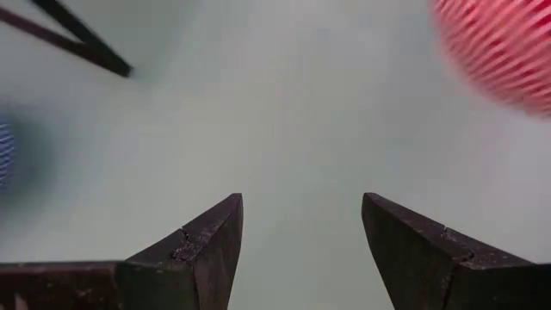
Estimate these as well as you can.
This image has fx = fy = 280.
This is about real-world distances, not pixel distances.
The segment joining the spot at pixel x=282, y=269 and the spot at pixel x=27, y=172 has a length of 9 inches.
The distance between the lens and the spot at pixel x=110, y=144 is 9 inches.
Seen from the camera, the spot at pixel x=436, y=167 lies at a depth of 10 inches.
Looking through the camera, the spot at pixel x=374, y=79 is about 10 inches away.
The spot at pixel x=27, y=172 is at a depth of 9 inches.
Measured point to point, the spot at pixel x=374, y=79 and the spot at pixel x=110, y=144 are 10 inches apart.
